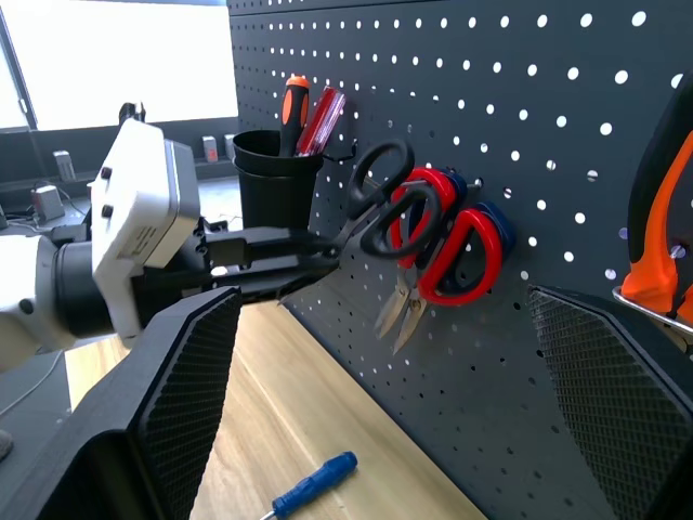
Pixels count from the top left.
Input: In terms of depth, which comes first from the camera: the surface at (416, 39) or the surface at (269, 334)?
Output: The surface at (416, 39).
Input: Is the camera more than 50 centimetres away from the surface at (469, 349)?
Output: No.
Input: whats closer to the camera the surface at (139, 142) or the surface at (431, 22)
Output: The surface at (139, 142).
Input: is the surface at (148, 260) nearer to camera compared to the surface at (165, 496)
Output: No.
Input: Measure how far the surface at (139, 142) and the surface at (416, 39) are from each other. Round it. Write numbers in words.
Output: Twenty-one centimetres.
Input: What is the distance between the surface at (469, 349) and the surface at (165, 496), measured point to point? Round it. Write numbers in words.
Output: Twenty-nine centimetres.
